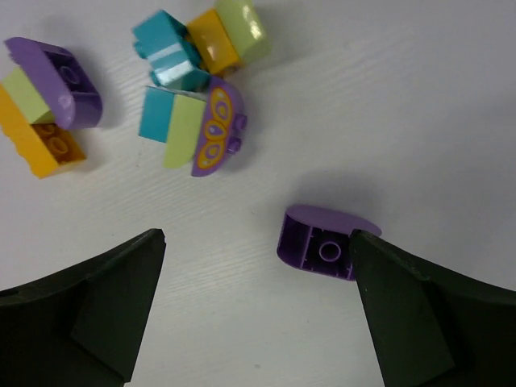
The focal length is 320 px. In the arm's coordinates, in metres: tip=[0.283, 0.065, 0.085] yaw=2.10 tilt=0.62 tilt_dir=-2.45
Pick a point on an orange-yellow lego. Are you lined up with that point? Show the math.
Orange-yellow lego: pixel (206, 31)
Going straight down, the gripper lands at: (270, 192)
Error right in the image ≈ -0.032 m
Error up in the image ≈ 0.101 m
Image right, in the arm's axes = (cos(yaw), sin(yaw)) = (cos(2.10), sin(2.10)) = (-0.505, 0.863)
Image up, in the arm's axes = (-sin(yaw), cos(yaw)) = (-0.863, -0.505)
Move = error right * image right + error up * image up = -0.032 * (-0.505, 0.863) + 0.101 * (-0.863, -0.505) = (-0.071, -0.079) m
Goal = tip + move = (0.283, 0.065) + (-0.071, -0.079) = (0.212, -0.014) m
Length of the move = sqrt((-0.071)^2 + (-0.079)^2) = 0.106 m
Lined up (within 0.02 m)? 0.106 >= 0.02, so no
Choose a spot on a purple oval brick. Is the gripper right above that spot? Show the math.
Purple oval brick: pixel (52, 68)
Going straight down, the gripper lands at: (270, 192)
Error right in the image ≈ -0.132 m
Error up in the image ≈ 0.084 m
Image right, in the arm's axes = (cos(yaw), sin(yaw)) = (cos(2.10), sin(2.10)) = (-0.505, 0.863)
Image up, in the arm's axes = (-sin(yaw), cos(yaw)) = (-0.863, -0.505)
Move = error right * image right + error up * image up = -0.132 * (-0.505, 0.863) + 0.084 * (-0.863, -0.505) = (-0.006, -0.156) m
Goal = tip + move = (0.283, 0.065) + (-0.006, -0.156) = (0.277, -0.091) m
Length of the move = sqrt((-0.006)^2 + (-0.156)^2) = 0.156 m
Lined up (within 0.02 m)? 0.156 >= 0.02, so no
